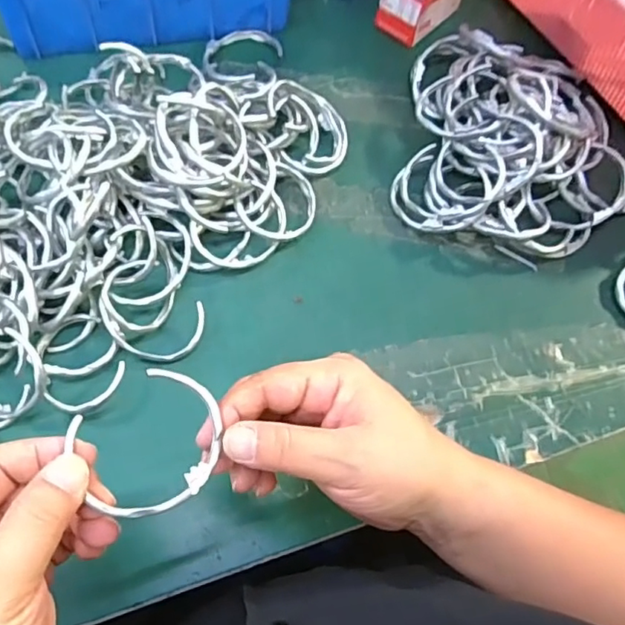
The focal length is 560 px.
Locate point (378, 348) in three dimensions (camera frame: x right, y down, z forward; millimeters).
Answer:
(41, 26, 374)

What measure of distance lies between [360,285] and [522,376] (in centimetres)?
12.0

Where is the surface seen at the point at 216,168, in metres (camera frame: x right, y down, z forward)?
(-0.062, -0.088, 0.359)

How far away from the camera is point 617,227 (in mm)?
433

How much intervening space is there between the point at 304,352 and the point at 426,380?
0.262 ft

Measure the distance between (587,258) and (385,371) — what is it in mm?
169

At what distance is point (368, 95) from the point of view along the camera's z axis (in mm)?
469

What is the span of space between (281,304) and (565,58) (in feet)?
1.029

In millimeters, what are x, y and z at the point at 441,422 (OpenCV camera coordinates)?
(79, 71, 355)

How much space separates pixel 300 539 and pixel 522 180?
0.906ft

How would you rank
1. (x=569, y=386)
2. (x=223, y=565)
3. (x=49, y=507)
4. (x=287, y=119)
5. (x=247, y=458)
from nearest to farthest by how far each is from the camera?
(x=49, y=507), (x=247, y=458), (x=223, y=565), (x=569, y=386), (x=287, y=119)

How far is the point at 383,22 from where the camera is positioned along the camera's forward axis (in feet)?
1.645

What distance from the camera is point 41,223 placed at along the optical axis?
0.326m

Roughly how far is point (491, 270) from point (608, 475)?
3.074 feet

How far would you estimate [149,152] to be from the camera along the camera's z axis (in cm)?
35.2

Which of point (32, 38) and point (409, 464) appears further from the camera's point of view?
point (32, 38)

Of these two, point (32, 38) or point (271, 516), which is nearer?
point (271, 516)

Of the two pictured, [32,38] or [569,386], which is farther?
[32,38]

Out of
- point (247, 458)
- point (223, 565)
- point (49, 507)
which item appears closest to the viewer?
point (49, 507)

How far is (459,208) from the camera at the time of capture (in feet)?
1.343

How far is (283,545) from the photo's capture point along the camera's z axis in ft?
1.010

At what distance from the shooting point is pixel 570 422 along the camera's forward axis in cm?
36.6

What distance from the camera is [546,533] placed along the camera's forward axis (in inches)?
10.23
